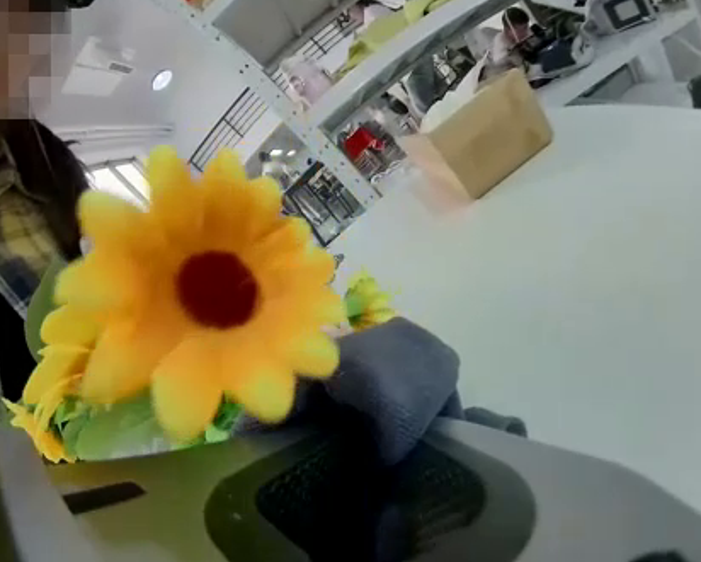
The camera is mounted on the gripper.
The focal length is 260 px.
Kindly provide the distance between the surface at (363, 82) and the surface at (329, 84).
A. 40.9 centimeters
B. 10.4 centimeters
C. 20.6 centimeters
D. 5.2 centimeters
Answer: B
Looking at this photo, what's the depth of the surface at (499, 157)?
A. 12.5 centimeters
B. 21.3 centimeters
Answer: B
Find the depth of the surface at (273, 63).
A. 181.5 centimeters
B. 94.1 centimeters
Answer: B
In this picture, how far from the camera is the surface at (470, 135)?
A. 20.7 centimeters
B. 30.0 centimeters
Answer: A
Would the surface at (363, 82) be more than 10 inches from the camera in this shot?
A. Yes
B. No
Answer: A
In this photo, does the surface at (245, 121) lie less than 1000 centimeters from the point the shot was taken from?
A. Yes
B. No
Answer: A
